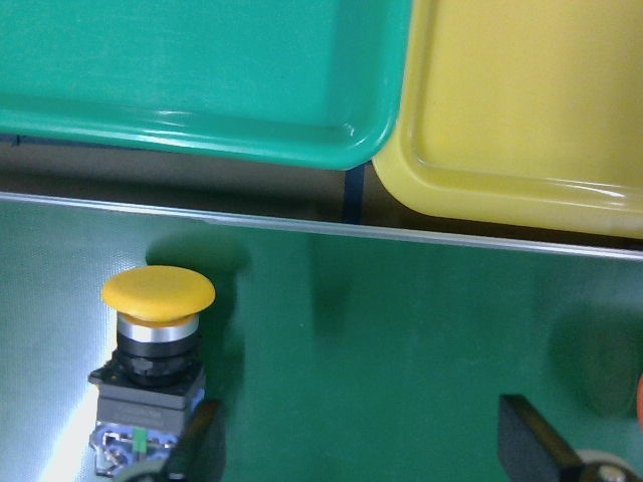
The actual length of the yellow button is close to 4.0 cm.
